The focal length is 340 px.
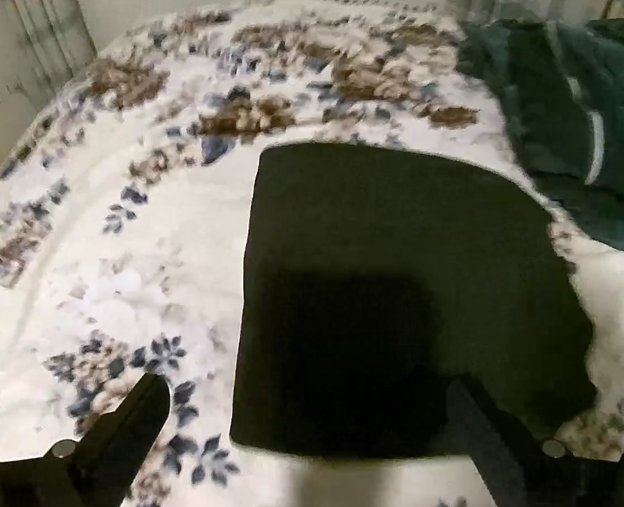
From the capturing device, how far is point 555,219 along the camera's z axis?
1.280 ft

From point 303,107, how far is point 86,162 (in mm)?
344

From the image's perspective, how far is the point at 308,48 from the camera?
1.902 feet

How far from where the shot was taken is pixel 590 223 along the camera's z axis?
379 mm

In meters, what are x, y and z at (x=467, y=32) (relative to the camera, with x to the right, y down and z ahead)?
(0.371, -0.537, 0.632)

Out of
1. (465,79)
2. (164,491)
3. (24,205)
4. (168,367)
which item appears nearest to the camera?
(164,491)

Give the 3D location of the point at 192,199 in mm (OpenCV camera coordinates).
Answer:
(-142, -65, 384)

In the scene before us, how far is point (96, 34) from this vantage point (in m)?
1.06

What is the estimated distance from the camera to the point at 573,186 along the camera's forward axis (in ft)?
1.25

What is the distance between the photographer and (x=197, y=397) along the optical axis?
10.70 inches

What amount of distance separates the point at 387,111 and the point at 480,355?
1.234 ft

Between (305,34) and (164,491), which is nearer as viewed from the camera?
(164,491)

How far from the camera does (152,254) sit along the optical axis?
0.35 meters

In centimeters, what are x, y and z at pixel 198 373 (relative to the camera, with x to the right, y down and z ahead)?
(-10.3, 10.8, 28.4)

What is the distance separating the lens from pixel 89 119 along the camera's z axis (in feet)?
1.61

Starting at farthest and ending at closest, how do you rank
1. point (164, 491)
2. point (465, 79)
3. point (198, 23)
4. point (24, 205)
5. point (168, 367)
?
1. point (198, 23)
2. point (465, 79)
3. point (24, 205)
4. point (168, 367)
5. point (164, 491)

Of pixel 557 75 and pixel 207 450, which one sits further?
pixel 557 75

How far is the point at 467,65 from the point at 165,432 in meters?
0.76

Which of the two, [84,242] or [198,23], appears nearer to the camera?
[84,242]

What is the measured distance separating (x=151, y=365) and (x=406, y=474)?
0.25m

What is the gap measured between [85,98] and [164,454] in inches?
26.53

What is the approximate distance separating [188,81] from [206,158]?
0.748ft

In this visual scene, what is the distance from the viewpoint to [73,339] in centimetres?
29.1
